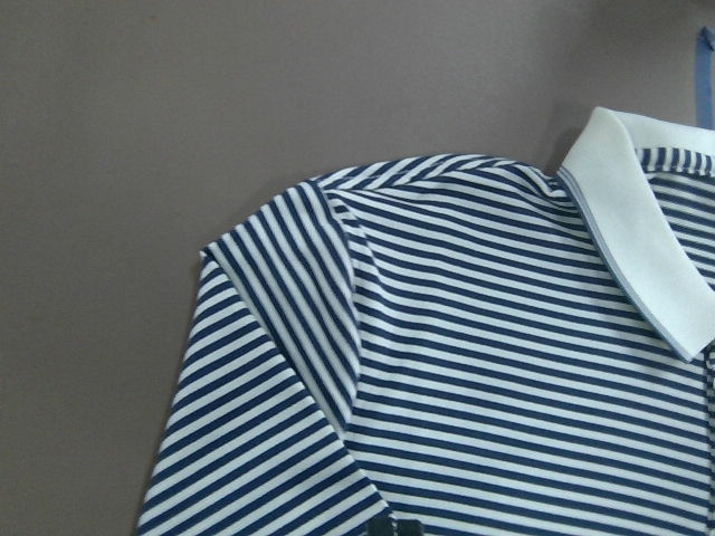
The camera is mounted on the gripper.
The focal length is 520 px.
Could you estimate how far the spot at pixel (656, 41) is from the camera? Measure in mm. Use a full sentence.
The spot at pixel (656, 41) is at a depth of 276 millimetres.
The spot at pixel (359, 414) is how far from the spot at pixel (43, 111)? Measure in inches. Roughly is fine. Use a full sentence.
distance from the spot at pixel (43, 111) to the spot at pixel (359, 414) is roughly 7 inches
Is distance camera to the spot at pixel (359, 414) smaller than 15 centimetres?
no
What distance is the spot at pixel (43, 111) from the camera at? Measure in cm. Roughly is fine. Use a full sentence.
The estimated depth of the spot at pixel (43, 111) from the camera is 21 centimetres.
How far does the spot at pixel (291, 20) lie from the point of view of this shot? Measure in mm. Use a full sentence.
Seen from the camera, the spot at pixel (291, 20) lies at a depth of 237 millimetres.
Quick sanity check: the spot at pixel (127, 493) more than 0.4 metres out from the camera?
no
